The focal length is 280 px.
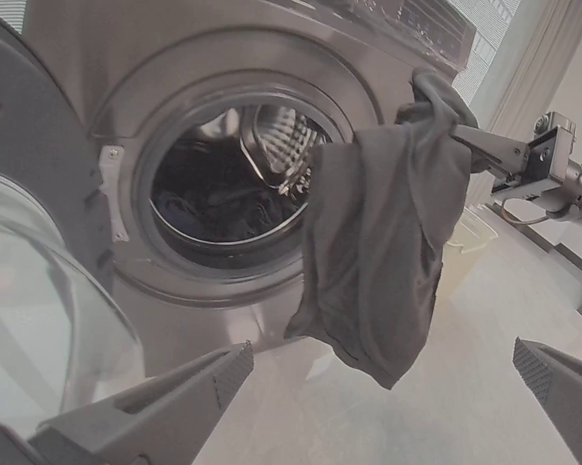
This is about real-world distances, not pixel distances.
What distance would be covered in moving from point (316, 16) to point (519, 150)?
260mm

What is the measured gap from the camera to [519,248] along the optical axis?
65.14 inches

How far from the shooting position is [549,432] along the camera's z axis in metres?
0.542

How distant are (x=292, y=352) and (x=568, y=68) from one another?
279.2 cm

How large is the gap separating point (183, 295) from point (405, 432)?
0.605m

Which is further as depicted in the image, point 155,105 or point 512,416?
point 512,416

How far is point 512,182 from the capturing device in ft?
0.626

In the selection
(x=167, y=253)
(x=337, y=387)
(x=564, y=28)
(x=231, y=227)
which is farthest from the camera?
(x=564, y=28)

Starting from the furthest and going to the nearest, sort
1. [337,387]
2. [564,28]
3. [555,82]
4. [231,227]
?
[555,82]
[564,28]
[337,387]
[231,227]

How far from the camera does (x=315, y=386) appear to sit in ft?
2.185

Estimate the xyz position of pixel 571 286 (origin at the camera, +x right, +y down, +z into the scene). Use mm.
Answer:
(1990, 474, 1358)

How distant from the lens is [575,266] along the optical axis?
1.635m

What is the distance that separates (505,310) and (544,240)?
140.0 centimetres

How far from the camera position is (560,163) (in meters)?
0.142

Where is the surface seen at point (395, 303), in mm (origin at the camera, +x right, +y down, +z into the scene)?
(90, 65, 234)

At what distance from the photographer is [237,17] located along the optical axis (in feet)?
0.799

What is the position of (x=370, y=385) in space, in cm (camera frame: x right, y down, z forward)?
(19.0, 41.8, 68.7)

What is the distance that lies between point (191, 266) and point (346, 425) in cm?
50.5

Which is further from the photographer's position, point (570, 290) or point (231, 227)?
point (570, 290)

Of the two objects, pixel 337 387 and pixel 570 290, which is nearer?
pixel 337 387

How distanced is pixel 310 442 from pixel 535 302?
1.403 m

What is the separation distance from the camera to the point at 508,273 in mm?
1319

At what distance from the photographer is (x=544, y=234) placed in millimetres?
1765
